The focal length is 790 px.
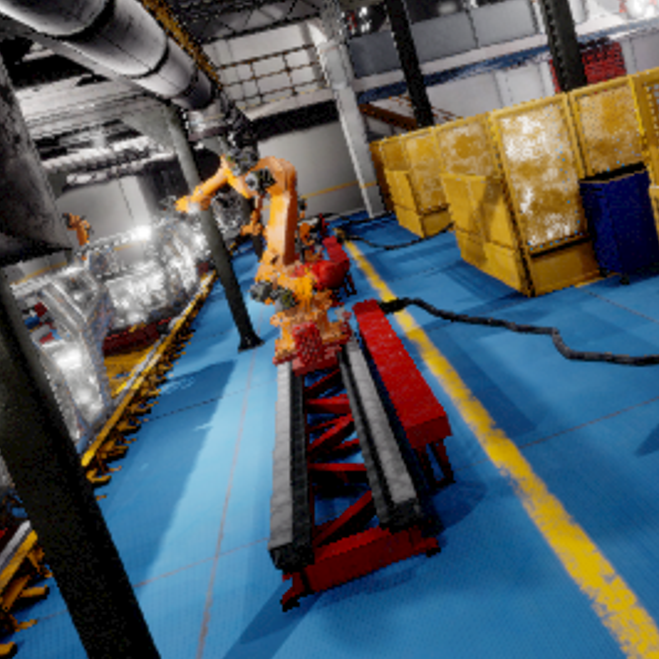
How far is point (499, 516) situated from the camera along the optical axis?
4.65 m

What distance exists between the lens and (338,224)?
2634 cm

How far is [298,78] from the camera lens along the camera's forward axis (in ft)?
117

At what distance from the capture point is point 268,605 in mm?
4654

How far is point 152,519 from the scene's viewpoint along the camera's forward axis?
257 inches

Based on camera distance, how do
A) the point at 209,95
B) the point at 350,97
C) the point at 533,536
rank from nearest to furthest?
the point at 533,536 → the point at 209,95 → the point at 350,97

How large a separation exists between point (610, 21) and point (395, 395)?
23147 millimetres

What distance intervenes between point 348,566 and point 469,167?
9.62 meters

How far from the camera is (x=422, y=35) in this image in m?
24.1

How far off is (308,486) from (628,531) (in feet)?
7.21

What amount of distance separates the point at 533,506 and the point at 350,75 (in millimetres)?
22842

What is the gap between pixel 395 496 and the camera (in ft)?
14.8

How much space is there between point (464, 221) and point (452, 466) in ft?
23.9

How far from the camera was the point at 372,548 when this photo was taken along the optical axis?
14.6ft

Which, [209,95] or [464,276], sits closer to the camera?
[209,95]

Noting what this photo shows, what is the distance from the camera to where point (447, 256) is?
14006 millimetres

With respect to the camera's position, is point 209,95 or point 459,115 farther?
point 459,115

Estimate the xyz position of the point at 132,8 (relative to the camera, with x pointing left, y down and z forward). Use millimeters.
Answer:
(1158, -1992, 5147)

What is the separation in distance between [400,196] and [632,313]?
12.3m

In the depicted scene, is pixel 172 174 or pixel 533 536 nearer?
pixel 533 536

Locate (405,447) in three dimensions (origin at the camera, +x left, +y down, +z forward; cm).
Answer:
(-63, 90, 617)

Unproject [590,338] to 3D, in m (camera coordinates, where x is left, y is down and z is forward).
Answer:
(-2.49, 0.08, 7.17)

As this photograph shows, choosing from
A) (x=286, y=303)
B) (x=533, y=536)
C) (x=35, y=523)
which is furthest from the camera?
(x=286, y=303)
